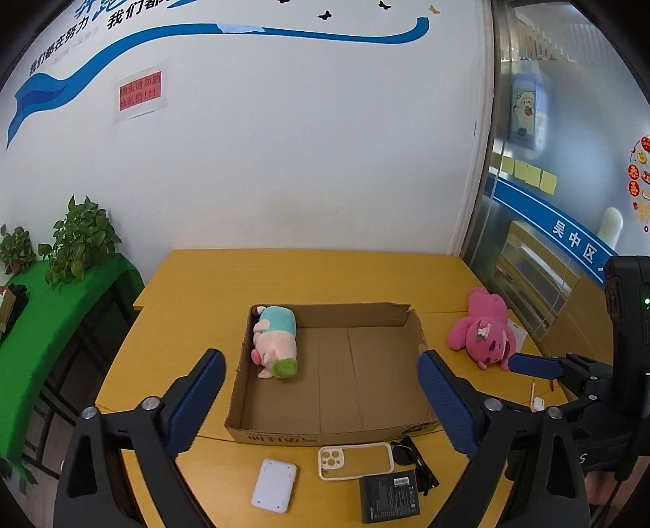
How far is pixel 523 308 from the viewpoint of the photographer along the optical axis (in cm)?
75.8

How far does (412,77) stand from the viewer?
662mm

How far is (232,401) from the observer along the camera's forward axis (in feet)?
1.380

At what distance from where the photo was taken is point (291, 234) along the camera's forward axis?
103.9 cm

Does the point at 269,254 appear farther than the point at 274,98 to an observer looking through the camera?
Yes

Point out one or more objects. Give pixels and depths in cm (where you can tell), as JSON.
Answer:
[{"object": "white power bank", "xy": [274, 485], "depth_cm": 33.3}, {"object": "pink plush bear", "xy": [483, 329], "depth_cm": 56.4}, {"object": "cream phone case", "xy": [356, 461], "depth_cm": 39.9}, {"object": "open cardboard box", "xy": [325, 435], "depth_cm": 38.6}, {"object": "black booklet", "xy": [389, 496]}, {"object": "yellow table", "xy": [308, 276], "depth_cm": 91.0}]

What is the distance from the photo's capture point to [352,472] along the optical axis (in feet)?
1.244

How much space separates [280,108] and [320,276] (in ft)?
2.115

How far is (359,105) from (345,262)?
0.623 meters

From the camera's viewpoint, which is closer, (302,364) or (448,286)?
(302,364)

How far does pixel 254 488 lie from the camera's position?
338 millimetres

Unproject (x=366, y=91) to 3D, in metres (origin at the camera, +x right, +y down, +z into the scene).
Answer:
(0.160, -0.678, 0.706)

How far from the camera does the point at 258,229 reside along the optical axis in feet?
3.329

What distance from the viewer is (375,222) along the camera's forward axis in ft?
3.366

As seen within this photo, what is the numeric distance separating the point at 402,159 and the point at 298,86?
1.588 feet

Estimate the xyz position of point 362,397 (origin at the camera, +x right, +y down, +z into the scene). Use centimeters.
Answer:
(9.2, 27.0, 51.9)

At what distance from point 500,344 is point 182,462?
825 millimetres

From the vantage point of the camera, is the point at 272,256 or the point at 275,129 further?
the point at 272,256
